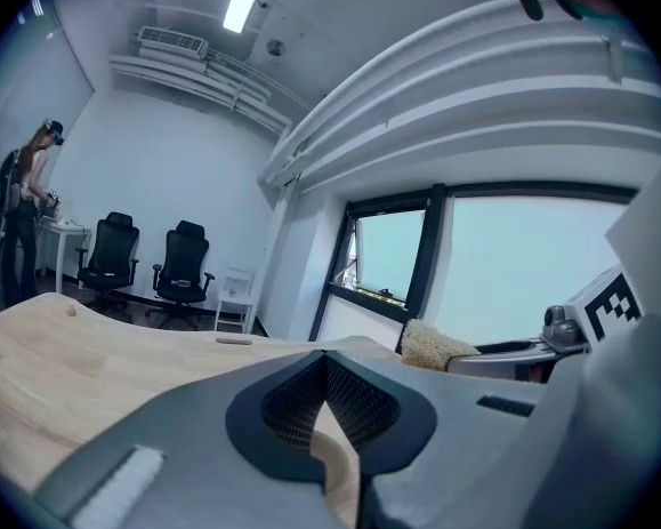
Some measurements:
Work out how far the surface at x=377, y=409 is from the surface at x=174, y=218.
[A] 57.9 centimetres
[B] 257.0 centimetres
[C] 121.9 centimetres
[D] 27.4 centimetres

B

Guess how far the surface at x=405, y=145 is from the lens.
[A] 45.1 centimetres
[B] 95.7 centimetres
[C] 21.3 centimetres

B

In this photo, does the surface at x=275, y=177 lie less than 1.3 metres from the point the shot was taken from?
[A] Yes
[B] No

B

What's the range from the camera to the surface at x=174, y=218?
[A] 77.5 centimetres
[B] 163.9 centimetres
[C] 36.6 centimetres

B

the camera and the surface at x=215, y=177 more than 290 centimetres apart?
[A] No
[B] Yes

A

